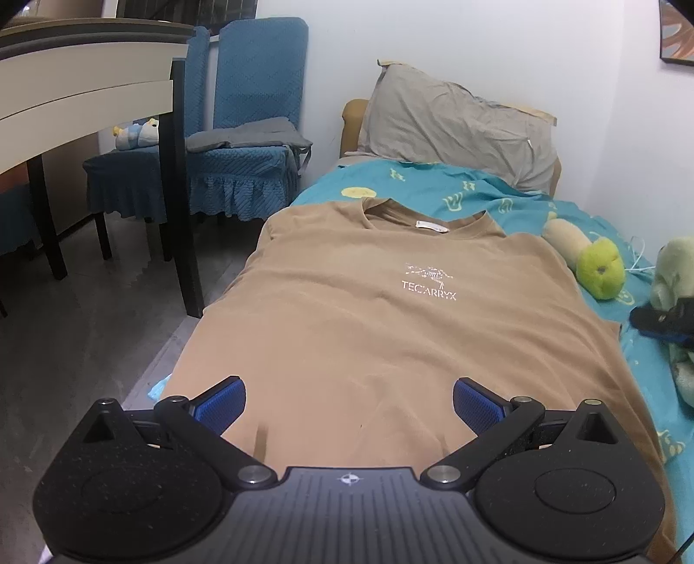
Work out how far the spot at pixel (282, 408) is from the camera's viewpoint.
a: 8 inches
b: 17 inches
a: 8 inches
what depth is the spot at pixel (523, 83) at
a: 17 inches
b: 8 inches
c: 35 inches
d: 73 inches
c: 35 inches
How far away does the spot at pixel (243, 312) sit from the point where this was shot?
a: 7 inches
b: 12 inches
b: 12 inches
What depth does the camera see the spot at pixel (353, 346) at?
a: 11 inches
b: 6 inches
a: 11 inches
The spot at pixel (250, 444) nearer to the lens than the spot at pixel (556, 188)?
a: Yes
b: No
a: Yes
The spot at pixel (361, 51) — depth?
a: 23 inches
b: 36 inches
b: 36 inches
